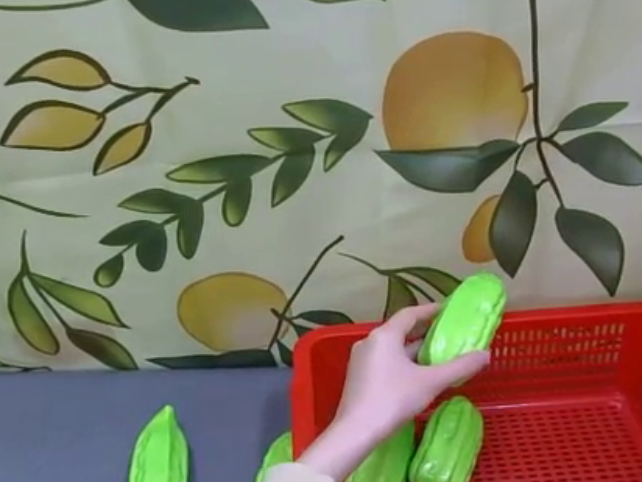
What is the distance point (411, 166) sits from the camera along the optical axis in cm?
56.6

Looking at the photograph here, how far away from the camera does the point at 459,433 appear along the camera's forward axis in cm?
60.1

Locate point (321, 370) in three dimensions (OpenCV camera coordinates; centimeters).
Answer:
(0.0, 12.1, 60.0)

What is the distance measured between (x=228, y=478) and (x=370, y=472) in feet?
0.471

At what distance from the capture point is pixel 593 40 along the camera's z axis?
20.01 inches

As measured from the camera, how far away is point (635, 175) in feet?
1.954

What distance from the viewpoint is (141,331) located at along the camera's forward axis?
0.723m

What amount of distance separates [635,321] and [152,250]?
43.9cm

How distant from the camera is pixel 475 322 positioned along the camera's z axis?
533 mm

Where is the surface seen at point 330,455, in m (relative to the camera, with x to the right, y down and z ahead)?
(0.006, 0.143, 0.422)

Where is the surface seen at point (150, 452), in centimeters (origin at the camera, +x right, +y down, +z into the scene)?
(-14.8, 20.3, 60.7)

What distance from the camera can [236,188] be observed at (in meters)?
0.597

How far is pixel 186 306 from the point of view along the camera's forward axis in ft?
2.287

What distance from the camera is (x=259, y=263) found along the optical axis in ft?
2.141

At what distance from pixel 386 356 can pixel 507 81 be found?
224mm
